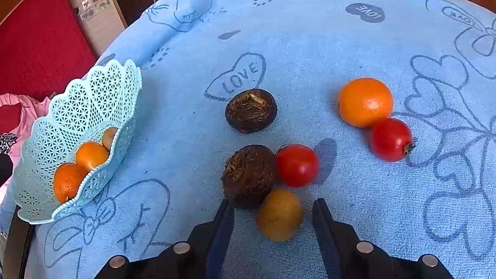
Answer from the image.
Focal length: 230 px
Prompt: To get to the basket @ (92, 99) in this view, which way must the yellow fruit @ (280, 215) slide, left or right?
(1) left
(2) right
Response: (1) left

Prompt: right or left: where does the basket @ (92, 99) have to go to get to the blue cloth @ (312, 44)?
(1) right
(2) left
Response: (1) right

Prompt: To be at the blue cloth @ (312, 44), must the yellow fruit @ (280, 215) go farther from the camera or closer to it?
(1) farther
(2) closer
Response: (1) farther

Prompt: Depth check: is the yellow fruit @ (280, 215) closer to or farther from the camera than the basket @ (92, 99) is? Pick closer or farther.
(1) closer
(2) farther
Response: (1) closer

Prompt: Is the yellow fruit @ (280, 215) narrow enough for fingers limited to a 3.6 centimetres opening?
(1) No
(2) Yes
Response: (2) Yes

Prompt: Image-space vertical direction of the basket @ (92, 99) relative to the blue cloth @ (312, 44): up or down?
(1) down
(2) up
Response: (1) down

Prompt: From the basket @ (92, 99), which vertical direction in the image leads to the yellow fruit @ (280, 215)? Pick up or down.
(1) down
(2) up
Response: (1) down

